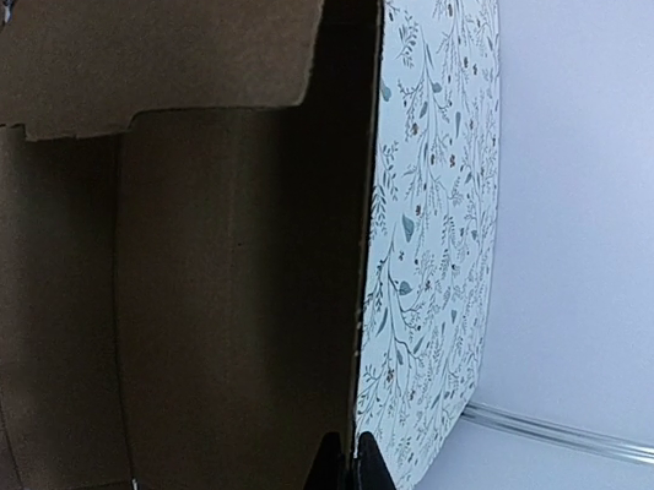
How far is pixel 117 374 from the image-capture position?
152 mm

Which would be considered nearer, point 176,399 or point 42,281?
point 42,281

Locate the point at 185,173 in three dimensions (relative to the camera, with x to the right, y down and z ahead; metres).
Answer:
(-0.048, -0.024, 0.135)

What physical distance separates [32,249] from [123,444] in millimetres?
93

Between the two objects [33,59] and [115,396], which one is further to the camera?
[115,396]

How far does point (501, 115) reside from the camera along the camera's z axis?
2.005 feet

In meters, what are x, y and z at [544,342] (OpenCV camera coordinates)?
(0.395, 0.181, 0.680)

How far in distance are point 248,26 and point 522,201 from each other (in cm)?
66.7

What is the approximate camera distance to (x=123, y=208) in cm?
14.4

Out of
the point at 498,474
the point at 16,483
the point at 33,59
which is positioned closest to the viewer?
the point at 33,59

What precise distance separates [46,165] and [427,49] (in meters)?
0.35

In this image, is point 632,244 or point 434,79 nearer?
point 434,79

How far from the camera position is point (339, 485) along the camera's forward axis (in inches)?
2.66

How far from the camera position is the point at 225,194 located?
132 mm

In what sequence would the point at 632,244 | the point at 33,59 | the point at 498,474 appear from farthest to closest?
the point at 498,474 > the point at 632,244 > the point at 33,59

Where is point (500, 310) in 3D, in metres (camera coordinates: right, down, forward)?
(0.317, 0.122, 0.718)

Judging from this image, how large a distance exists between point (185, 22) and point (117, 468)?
17.6 centimetres

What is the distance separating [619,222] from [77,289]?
686 millimetres

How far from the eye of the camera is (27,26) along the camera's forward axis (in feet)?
0.25

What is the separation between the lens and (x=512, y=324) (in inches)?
27.94

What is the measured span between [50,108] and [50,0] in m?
0.03

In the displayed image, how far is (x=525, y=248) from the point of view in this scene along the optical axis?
2.151 ft

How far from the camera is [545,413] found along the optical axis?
714 millimetres
